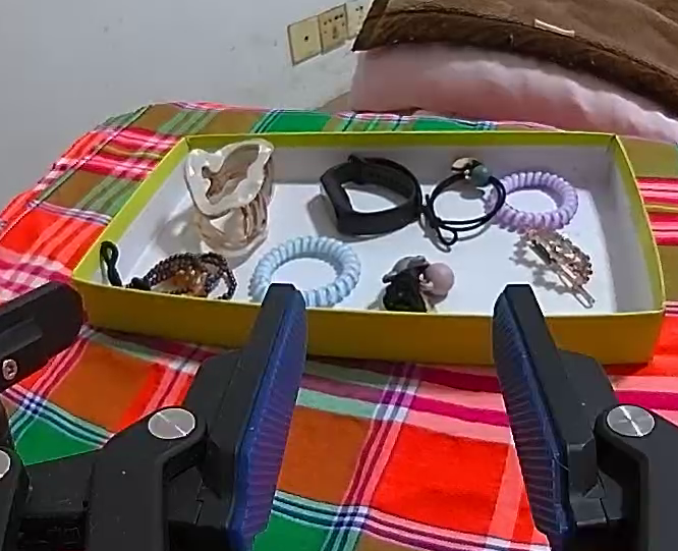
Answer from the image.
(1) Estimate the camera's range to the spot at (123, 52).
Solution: 102.0cm
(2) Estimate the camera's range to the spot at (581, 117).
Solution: 49.9cm
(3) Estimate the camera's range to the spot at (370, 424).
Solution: 25.6cm
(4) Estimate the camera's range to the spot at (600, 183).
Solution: 34.8cm
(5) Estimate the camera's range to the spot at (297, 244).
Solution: 34.0cm
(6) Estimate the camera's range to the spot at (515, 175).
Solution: 36.3cm
